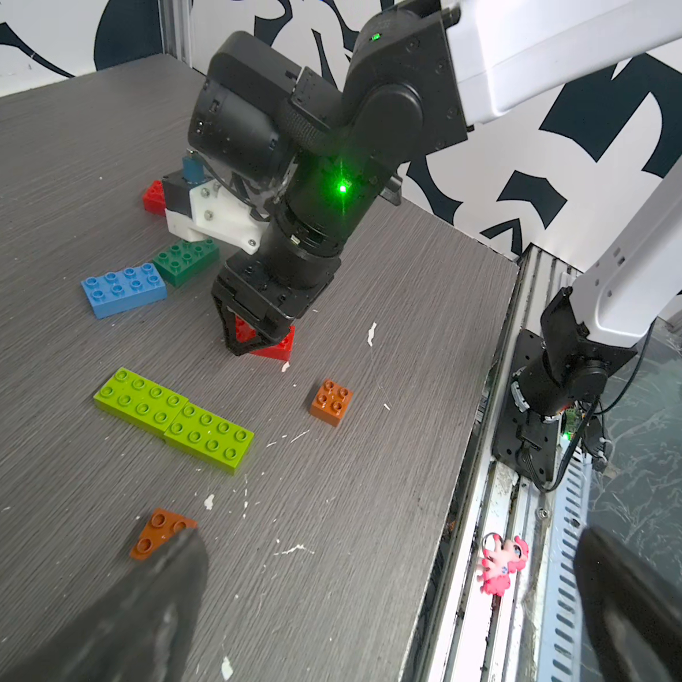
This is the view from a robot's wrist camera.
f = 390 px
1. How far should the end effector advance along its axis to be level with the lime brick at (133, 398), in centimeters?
20.3 centimeters
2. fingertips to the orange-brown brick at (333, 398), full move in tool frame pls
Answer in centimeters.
left: 5.0 centimeters; down: 14.1 centimeters; forward: 25.5 centimeters
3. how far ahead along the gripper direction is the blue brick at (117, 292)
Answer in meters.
0.286 meters
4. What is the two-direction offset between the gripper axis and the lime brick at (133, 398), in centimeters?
left: 21.0 centimeters; down: 10.4 centimeters
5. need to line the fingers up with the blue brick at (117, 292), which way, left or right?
left
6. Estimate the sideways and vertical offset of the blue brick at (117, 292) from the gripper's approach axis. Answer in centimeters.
left: 25.6 centimeters; down: 4.7 centimeters
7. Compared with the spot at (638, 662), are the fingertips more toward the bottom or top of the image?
top
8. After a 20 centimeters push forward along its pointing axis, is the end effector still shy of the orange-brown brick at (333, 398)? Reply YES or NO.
YES
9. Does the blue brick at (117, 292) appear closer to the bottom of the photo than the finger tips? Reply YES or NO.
NO
